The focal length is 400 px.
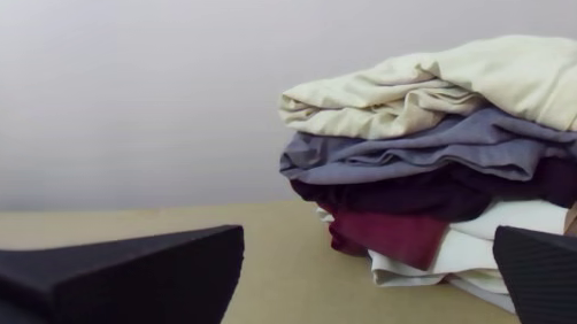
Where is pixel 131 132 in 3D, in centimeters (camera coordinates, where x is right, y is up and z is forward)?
(-29.2, 4.9, 68.7)

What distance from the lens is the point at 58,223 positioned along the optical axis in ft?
2.064

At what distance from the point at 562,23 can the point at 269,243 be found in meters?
0.577

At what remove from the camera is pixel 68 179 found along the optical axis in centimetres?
74.4

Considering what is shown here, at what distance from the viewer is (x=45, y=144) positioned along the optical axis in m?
0.731

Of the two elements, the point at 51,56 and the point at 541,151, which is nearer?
the point at 541,151

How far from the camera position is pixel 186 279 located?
81 millimetres

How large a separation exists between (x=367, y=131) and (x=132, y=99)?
1.632 ft

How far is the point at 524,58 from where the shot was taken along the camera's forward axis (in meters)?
0.244

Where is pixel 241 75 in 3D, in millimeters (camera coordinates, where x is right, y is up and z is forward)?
(-78, 138, 625)

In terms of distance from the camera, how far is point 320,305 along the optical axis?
32.5 cm

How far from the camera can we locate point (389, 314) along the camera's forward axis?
0.292m

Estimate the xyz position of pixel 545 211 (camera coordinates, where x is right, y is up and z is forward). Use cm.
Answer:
(17.0, -3.7, 22.4)

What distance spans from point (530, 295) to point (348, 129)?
265mm

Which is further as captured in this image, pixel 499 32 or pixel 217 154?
pixel 217 154

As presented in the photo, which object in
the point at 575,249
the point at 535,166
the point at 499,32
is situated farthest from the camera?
the point at 499,32

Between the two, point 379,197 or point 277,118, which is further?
point 277,118

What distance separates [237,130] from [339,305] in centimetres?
39.6

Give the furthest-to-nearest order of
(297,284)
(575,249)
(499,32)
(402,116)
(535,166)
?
(499,32) → (297,284) → (402,116) → (535,166) → (575,249)

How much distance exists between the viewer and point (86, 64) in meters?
0.664

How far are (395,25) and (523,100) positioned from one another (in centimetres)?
38.0

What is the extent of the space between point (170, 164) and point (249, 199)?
0.157 m

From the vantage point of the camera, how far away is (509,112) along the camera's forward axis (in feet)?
0.769
